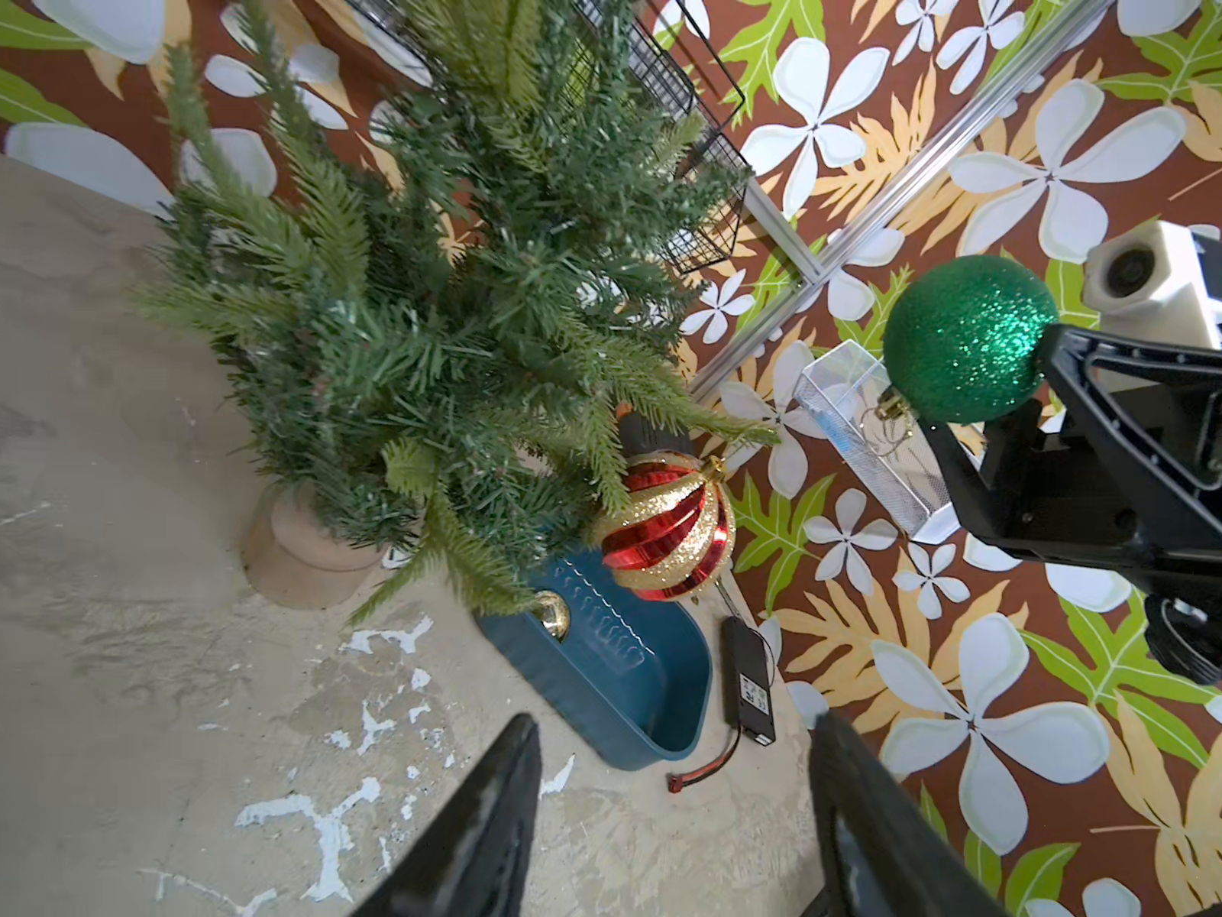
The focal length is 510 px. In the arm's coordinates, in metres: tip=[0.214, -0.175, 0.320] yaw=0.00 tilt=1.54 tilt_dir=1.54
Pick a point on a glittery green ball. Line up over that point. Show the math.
Glittery green ball: at (968, 319)
Where the gripper would land: below the image
Offset right in the image ≈ 0.040 m
Offset up in the image ≈ 0.112 m
Image right, in the arm's axes = (cos(yaw), sin(yaw)) = (cos(0.00), sin(0.00)) = (1.000, 0.000)
Image up, in the arm's axes = (-sin(yaw), cos(yaw)) = (0.000, 1.000)
Move = offset right × image right + offset up × image up = 0.040 × (1.000, 0.000) + 0.112 × (0.000, 1.000) = (0.040, 0.112) m
Goal = tip + move = (0.214, -0.175) + (0.040, 0.112) = (0.254, -0.063) m
Length of the move = √(0.040² + 0.112²) = 0.119 m
Lined up to begin with (within 0.02 m)? 0.119 ≥ 0.02, so no
